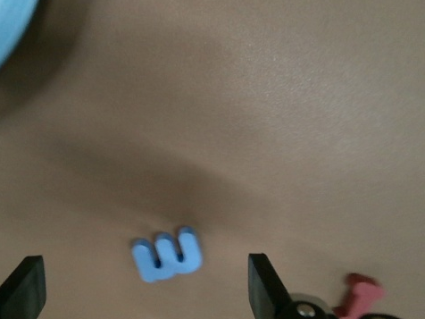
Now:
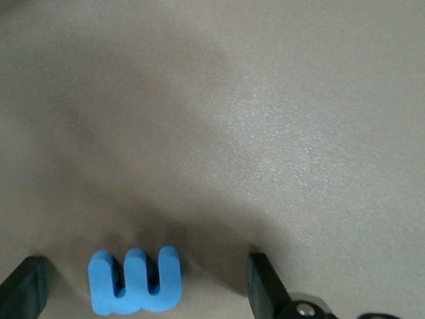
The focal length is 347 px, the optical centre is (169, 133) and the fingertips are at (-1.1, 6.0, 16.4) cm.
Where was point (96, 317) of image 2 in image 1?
[147, 284]
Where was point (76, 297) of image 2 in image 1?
[128, 273]
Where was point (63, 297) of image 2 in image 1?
[119, 274]
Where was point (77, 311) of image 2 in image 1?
[132, 282]
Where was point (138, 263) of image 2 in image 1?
[165, 243]
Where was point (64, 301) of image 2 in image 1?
[121, 277]
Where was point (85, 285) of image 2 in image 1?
[132, 264]
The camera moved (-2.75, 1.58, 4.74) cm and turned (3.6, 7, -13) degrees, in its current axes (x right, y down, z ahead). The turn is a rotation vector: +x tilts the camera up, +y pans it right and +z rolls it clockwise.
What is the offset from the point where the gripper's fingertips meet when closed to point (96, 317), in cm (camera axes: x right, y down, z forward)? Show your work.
In image 1: (147, 284)
Lens distortion: small
Corrected for the turn = (147, 284) rotated by (-3.6, -7, 13) degrees = (65, 300)
Disparity in x = 65 − 96 = -31 px
Pixels from centre = 65 − 169 = -104 px
Depth = (focal length × move right − pixels from centre × move ahead) / disparity = (347 × (-2.75) − (-104) × 4.74) / (-31) = (-954.25 − (-492.96)) / (-31) = -461.29 / (-31) = 14.9 cm
Right of the camera = (x − centre x) × depth / focal length = (96 − 169) × 14.9 / 347 = -3.1 cm
Down from the camera = (y − centre y) × depth / focal length = (317 − 133) × 14.9 / 347 = 7.9 cm
Offset = (right, down, depth) − fingertips = (-3.1, 7.9, 14.9) − (-1.1, 6.0, 16.4) = (-2.0, 1.9, -1.5) cm
If I closed now, would that point be between the fingertips? maybe
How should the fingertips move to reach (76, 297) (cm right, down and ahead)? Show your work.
In image 1: (128, 273)
Lens distortion: small
Corrected for the turn = (128, 273) rotated by (-3.6, -7, 13) degrees = (48, 285)
Disparity in x = 48 − 76 = -28 px
Pixels from centre = 48 − 169 = -121 px
Depth = (focal length × move right − pixels from centre × move ahead) / disparity = (347 × (-2.75) − (-121) × 4.74) / (-28) = (-954.25 − (-573.54)) / (-28) = -380.71 / (-28) = 13.6 cm
Right of the camera = (x − centre x) × depth / focal length = (76 − 169) × 13.6 / 347 = -3.6 cm
Down from the camera = (y − centre y) × depth / focal length = (297 − 133) × 13.6 / 347 = 6.4 cm
Offset = (right, down, depth) − fingertips = (-3.6, 6.4, 13.6) − (-1.1, 6.0, 16.4) = (-2.5, 0.4, -2.8) cm
If I closed now, would that point be between the fingertips? maybe
